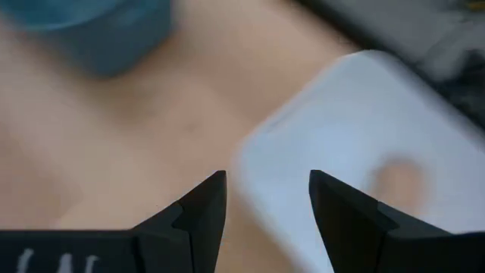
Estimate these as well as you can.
Suppose a sheet of paper hides the photo's left half. Would most of the tan block at (395,180) be hidden? Format: JSON
Answer:
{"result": "no"}
If a spotlight crossed the photo starting at the left edge, would it light the white bin at (333,114) after or before lighting the centre? Format: JSON
Answer:
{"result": "after"}
